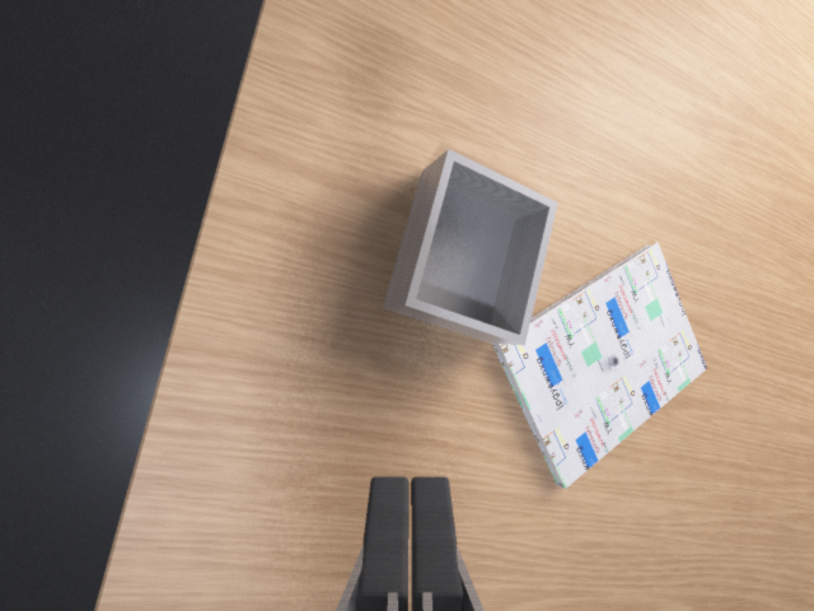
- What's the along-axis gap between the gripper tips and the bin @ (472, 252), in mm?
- Approximately 292 mm.
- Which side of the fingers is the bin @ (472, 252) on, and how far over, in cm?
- 5.8 cm to the right.
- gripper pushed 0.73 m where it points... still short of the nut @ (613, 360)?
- Nope.
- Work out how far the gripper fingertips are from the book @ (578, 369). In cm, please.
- Approximately 34.6 cm.
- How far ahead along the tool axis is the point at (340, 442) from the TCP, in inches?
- Approximately 7.8 in.
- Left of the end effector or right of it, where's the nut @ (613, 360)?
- Right.
